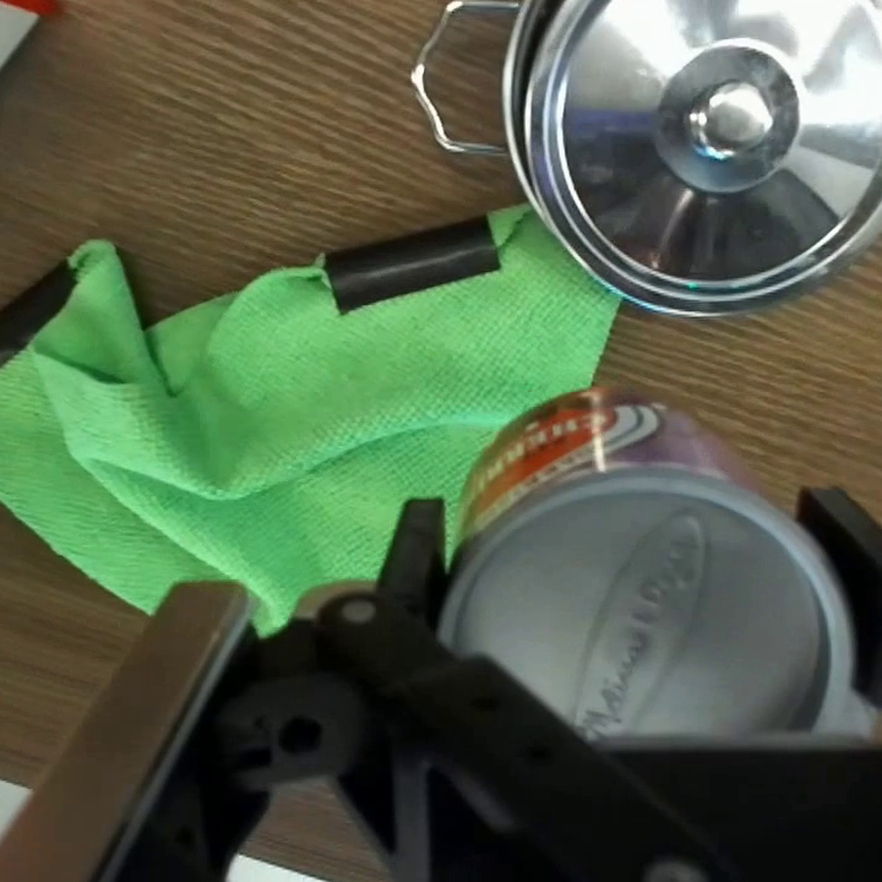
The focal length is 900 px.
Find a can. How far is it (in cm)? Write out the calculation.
Position in the image: (646, 592)
Edge pixels: (454, 562), (829, 565)
Span in the image = √((829 - 454)² + (565 - 562)²) = 375 px
Actual span ≈ 5.6 cm
Depth = focal length × actual span / span in the image = 900 × 5.6 / 375 = 13.4 cm
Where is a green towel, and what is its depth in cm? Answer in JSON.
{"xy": [210, 448], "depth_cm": 27.1}
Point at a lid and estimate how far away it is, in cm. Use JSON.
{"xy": [733, 114], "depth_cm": 22.9}
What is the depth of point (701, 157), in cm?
23.6
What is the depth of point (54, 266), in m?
0.278
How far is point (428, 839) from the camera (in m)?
0.099
